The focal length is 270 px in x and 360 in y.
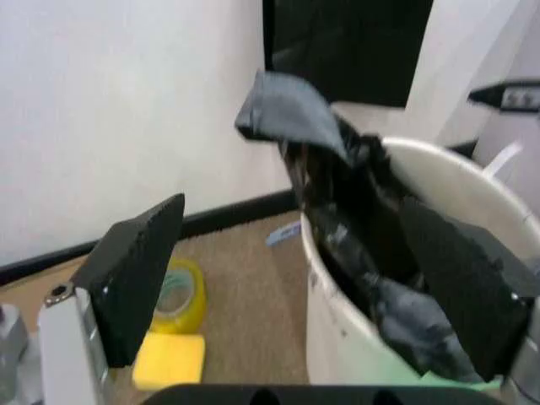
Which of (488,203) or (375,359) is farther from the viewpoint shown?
(488,203)

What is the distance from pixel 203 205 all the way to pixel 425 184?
0.439 meters

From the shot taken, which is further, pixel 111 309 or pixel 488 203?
pixel 488 203

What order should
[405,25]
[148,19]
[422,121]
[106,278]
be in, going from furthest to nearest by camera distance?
1. [422,121]
2. [405,25]
3. [148,19]
4. [106,278]

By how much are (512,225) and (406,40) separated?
1.007ft

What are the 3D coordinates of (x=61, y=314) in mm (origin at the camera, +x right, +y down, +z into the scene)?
(-51, 20, 66)

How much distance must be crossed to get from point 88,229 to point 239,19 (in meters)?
0.436

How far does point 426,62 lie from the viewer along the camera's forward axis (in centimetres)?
60.7

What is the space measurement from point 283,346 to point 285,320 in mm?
41

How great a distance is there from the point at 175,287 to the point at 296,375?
275 millimetres

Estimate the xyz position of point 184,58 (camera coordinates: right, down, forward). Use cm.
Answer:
(-14.5, -18.3, 45.6)

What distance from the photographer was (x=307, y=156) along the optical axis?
1.038ft

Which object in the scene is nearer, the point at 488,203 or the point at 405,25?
the point at 488,203

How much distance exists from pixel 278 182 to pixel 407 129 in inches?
13.50

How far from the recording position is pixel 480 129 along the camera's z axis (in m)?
0.770

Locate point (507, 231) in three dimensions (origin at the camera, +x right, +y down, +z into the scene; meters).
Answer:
(0.282, 0.025, 0.325)

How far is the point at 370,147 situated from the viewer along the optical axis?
0.358 m

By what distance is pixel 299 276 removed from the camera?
59.5 centimetres

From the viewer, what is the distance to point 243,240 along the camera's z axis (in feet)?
2.130

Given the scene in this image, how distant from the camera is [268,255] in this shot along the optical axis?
0.626 m

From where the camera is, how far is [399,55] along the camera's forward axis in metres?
0.515

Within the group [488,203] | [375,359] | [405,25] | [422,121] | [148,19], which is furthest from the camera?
[422,121]

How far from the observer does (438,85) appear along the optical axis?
2.128 feet
